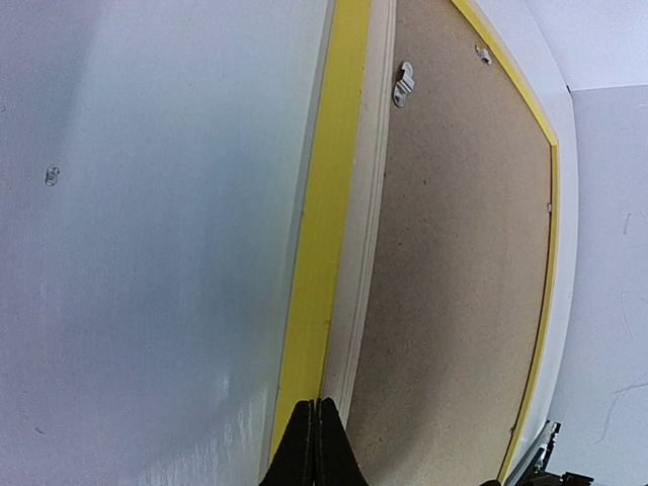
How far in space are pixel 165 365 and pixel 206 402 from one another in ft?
0.060

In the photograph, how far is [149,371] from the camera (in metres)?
0.081

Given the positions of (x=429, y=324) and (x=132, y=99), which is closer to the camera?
(x=132, y=99)

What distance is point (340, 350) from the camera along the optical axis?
0.361 feet

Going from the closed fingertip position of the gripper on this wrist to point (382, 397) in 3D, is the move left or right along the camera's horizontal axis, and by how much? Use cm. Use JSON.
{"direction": "right", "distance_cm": 3.0}

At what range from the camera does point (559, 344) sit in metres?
0.501

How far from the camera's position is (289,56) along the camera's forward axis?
0.339ft

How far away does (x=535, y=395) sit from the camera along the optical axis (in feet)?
1.303

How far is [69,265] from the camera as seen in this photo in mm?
67

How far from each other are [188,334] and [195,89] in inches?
2.64

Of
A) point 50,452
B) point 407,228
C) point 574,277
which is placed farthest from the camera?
point 574,277

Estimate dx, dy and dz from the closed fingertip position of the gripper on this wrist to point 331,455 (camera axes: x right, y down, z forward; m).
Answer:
(0.004, -0.006, -0.029)

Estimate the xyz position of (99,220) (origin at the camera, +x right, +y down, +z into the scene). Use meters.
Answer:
(-0.052, -0.004, 0.072)

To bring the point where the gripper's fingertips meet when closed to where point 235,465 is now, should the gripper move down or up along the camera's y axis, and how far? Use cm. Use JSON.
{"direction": "down", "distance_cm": 2.4}

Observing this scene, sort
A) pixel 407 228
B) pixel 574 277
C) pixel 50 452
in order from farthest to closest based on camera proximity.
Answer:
1. pixel 574 277
2. pixel 407 228
3. pixel 50 452

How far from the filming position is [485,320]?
0.209 m

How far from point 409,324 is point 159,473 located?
116 mm

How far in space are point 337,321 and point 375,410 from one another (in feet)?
0.190

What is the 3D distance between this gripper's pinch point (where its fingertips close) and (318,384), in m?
0.010

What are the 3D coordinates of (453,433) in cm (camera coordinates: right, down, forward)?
(9.5, 13.4, 19.6)

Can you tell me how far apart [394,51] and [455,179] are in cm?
7.4

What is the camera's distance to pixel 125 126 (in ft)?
0.244

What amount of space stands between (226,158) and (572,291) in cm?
73.1

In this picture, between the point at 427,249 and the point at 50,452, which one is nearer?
the point at 50,452

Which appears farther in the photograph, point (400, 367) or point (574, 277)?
point (574, 277)

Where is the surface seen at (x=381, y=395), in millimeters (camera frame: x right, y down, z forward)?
(29, 68, 136)

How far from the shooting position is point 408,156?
139mm
